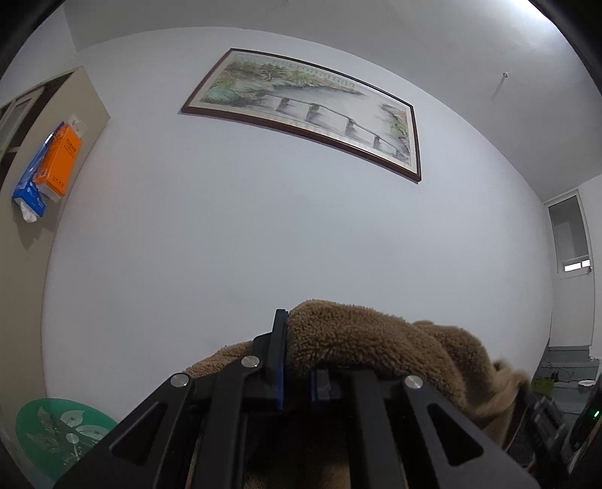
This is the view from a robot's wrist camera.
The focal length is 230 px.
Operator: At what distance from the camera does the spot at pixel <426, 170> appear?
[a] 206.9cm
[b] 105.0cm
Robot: b
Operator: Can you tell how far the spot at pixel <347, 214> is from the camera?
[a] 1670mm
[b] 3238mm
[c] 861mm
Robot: c
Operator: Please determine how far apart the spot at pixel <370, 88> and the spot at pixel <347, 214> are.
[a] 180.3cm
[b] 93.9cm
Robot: b
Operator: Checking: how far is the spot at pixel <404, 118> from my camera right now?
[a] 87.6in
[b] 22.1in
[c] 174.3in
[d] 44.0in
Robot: d
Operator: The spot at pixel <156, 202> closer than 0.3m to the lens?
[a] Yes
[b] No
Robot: b
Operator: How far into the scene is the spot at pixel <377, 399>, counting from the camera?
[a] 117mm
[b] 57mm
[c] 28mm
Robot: b
